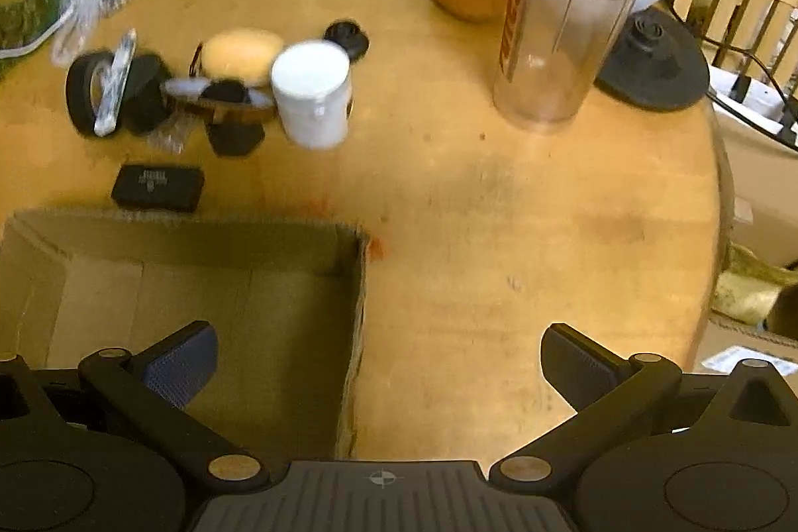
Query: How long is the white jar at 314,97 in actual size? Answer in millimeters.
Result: ~78 mm
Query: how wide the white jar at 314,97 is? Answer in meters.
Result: ~0.051 m
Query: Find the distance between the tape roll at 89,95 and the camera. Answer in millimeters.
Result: ~320 mm
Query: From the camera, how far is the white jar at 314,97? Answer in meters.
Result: ~0.313 m
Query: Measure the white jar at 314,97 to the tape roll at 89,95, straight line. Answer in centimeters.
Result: ~17.7 cm
